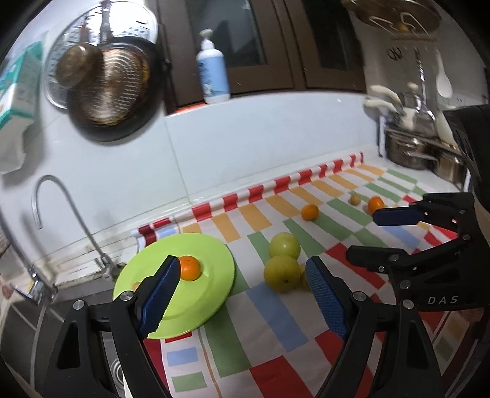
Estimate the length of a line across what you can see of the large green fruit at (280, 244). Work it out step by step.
Real span ~ 4.6 cm
Edges: (269, 244), (300, 246)
Span in pixels = sqrt((300 - 269)**2 + (246 - 244)**2) = 31 px
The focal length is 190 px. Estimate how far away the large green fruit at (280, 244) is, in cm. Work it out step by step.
Depth = focal length * real span / span in pixels = 190 * 4.6 / 31 = 28.2 cm
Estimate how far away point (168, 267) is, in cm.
9.7
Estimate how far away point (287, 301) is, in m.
0.219
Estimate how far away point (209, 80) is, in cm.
33.1
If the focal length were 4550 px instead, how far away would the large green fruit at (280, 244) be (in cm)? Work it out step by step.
Depth = focal length * real span / span in pixels = 4550 * 4.6 / 31 = 675.2 cm
